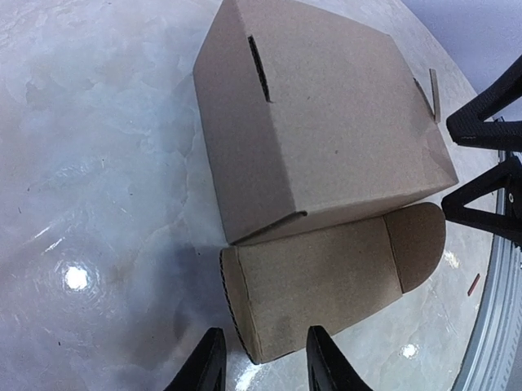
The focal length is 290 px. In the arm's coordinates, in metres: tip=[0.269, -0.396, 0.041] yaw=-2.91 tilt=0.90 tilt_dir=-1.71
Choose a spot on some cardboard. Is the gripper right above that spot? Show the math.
Cardboard: pixel (329, 277)
Spot straight below the gripper: (238, 331)
Error right in the picture ≈ 0.050 m
Error up in the picture ≈ 0.025 m
Picture right, in the arm's axes = (cos(yaw), sin(yaw)) = (cos(-2.91), sin(-2.91)) = (-0.973, -0.230)
Picture up, in the arm's axes = (-sin(yaw), cos(yaw)) = (0.230, -0.973)
Move = error right × picture right + error up × picture up = 0.050 × (-0.973, -0.230) + 0.025 × (0.230, -0.973) = (-0.043, -0.036) m
Goal = tip + move = (0.269, -0.396) + (-0.043, -0.036) = (0.226, -0.432) m
Length of the move = √((-0.043)² + (-0.036)²) = 0.056 m
Lined up (within 0.02 m)? 0.056 ≥ 0.02, so no
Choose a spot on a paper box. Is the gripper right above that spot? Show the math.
Paper box: pixel (323, 138)
Spot straight below the gripper: (238, 331)
Error right in the picture ≈ 0.008 m
Error up in the picture ≈ 0.064 m
Picture right, in the arm's axes = (cos(yaw), sin(yaw)) = (cos(-2.91), sin(-2.91)) = (-0.973, -0.230)
Picture up, in the arm's axes = (-sin(yaw), cos(yaw)) = (0.230, -0.973)
Move = error right × picture right + error up × picture up = 0.008 × (-0.973, -0.230) + 0.064 × (0.230, -0.973) = (0.007, -0.064) m
Goal = tip + move = (0.269, -0.396) + (0.007, -0.064) = (0.276, -0.460) m
Length of the move = √(0.007² + (-0.064)²) = 0.064 m
Lined up (within 0.02 m)? 0.064 ≥ 0.02, so no
